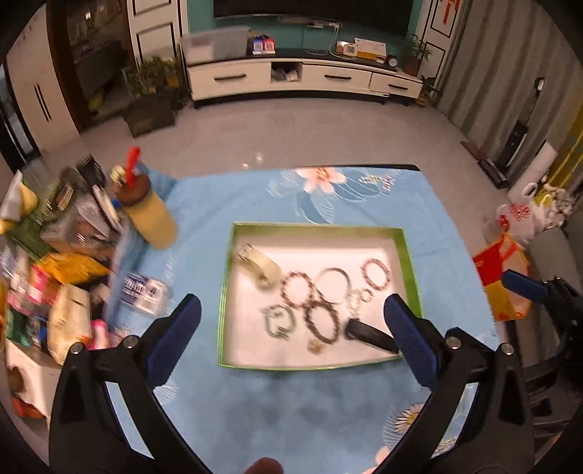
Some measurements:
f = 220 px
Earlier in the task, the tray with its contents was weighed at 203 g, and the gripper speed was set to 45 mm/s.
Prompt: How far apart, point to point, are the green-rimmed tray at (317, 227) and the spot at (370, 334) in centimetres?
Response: Measured in 3D, the distance from the green-rimmed tray at (317, 227) to the spot at (370, 334) is 18.4 centimeters.

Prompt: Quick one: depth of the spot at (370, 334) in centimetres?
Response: The distance from the camera to the spot at (370, 334) comes out to 29.5 centimeters.

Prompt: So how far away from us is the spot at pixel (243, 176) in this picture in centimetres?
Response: The picture puts the spot at pixel (243, 176) at a depth of 47.6 centimeters.

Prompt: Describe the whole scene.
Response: A table with a floral light blue cloth holds a green-rimmed white tray containing bracelets and other small items. Assorted packages and a jar crowd the left side of the table, and black gripper parts show along the bottom edge. Behind the table are a tiled floor and a low white cabinet with drawers.

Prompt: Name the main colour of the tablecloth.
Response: Light blue

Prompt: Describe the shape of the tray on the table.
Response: The tray is rectangular.

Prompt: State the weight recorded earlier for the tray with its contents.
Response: 203 g

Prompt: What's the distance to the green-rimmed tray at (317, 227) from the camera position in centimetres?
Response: From where the picture was taken, the green-rimmed tray at (317, 227) is about 33.6 centimeters away.

